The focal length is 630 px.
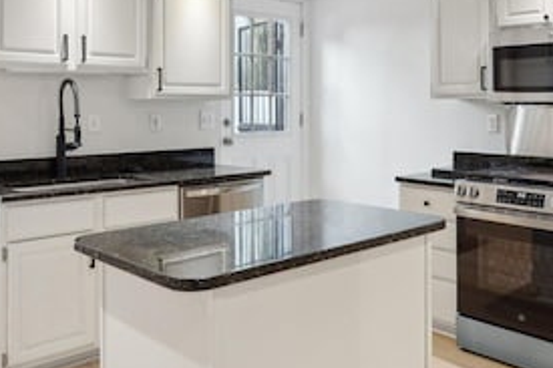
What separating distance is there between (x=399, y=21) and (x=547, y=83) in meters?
1.53

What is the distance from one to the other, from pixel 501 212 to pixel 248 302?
78.0 inches

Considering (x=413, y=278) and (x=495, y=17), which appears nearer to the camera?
(x=413, y=278)

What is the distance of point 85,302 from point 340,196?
2.42m

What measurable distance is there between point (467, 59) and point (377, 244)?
213 cm

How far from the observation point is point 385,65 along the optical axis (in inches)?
188

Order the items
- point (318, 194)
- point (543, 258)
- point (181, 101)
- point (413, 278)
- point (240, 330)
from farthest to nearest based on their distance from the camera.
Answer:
1. point (318, 194)
2. point (181, 101)
3. point (543, 258)
4. point (413, 278)
5. point (240, 330)

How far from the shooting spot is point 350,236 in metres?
2.10

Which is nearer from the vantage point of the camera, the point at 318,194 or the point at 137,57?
the point at 137,57

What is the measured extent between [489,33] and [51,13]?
253 cm

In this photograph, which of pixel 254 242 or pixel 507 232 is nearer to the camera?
pixel 254 242

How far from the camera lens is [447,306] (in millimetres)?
3830

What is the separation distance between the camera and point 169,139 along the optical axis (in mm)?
4503

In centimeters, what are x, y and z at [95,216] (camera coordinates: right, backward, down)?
(-95, -348, 15)

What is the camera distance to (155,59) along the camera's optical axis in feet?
12.9

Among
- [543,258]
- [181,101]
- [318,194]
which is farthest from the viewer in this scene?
[318,194]

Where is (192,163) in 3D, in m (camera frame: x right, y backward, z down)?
(-0.60, -4.62, -0.16)

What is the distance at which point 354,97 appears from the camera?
506 cm

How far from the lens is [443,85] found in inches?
155

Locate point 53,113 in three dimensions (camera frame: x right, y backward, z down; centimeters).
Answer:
(-136, -392, -45)

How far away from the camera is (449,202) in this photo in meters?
3.70

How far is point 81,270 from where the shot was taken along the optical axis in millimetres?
3478

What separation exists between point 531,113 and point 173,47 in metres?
2.30
